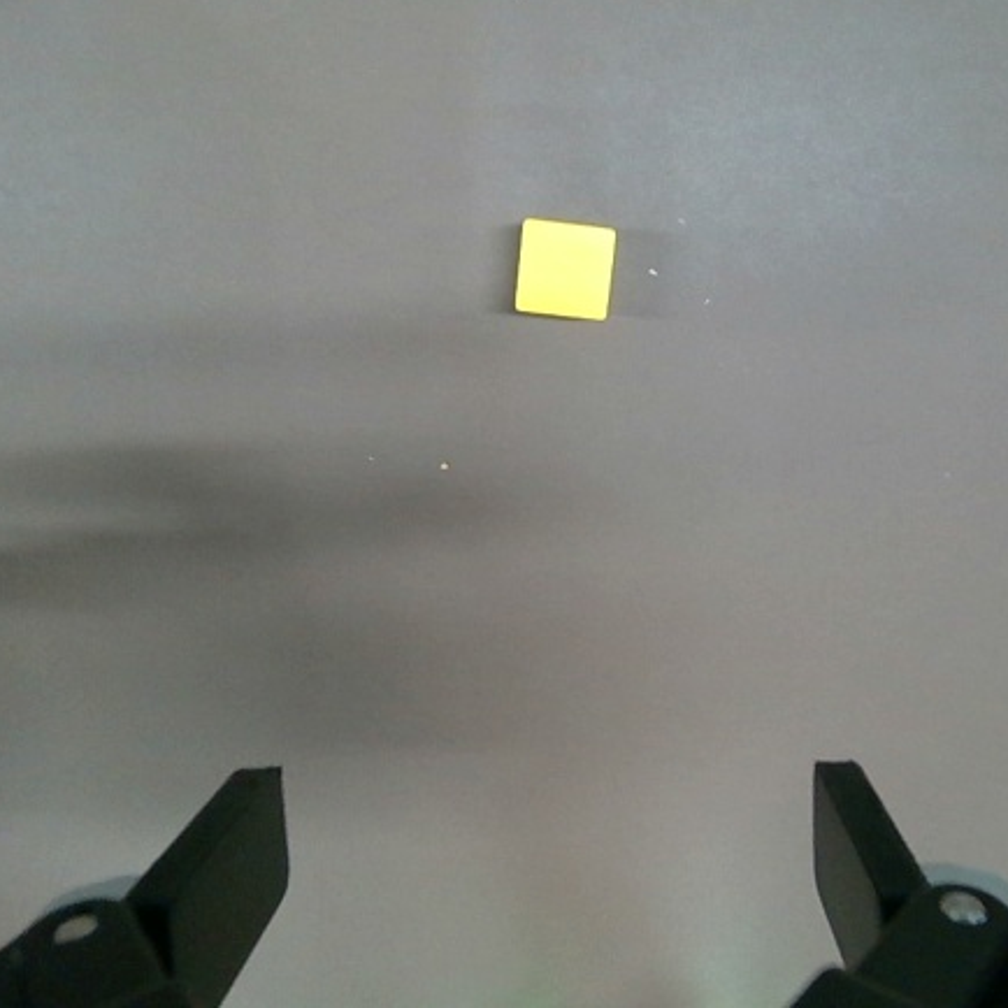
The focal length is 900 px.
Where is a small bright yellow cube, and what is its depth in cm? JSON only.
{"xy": [565, 270], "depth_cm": 47.8}
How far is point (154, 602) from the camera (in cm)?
56.9
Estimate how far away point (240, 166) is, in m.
0.506
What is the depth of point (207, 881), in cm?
12.0
